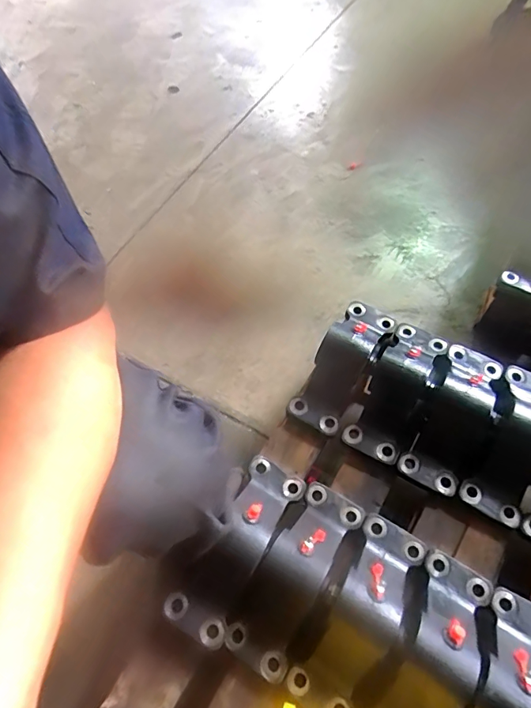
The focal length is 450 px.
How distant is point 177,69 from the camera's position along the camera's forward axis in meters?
1.32

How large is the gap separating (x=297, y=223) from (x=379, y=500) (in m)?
0.66

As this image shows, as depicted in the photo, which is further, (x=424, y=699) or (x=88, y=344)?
(x=424, y=699)

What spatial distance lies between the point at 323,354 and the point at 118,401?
416 millimetres

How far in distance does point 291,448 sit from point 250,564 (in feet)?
0.59

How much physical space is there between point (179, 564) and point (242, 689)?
0.510 ft

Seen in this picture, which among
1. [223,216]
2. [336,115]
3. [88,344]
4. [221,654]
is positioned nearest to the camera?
[88,344]

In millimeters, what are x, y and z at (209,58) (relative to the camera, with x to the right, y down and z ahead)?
(-172, -900, 1356)

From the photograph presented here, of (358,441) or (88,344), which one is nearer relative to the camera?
(88,344)

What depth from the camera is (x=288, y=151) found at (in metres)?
1.14

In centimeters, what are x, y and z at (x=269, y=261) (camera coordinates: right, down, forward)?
(1.0, -20.6, 98.9)

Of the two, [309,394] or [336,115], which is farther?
[336,115]

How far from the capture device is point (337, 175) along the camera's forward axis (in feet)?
3.62

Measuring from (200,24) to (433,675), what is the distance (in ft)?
5.66

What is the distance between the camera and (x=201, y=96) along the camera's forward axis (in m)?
1.27

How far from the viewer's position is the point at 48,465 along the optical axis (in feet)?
0.71

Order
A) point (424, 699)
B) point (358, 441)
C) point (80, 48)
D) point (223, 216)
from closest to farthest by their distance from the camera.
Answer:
point (424, 699)
point (358, 441)
point (223, 216)
point (80, 48)

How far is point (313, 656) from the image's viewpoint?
19.94 inches

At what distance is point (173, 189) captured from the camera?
1.11 m

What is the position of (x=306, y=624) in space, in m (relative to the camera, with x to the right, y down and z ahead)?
(0.047, 0.314, 0.518)

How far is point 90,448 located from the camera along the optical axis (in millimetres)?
243

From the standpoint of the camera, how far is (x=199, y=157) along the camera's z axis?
3.775ft

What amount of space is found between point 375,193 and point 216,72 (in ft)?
2.15
